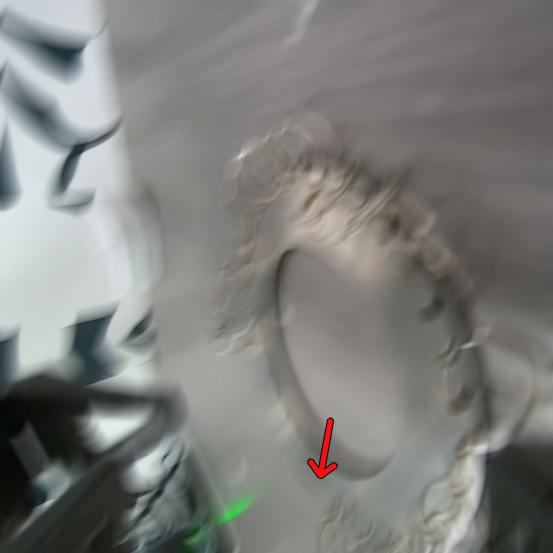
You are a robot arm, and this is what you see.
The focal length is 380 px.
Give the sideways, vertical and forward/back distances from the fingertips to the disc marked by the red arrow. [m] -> right 0.007 metres / down 0.075 metres / forward 0.051 metres
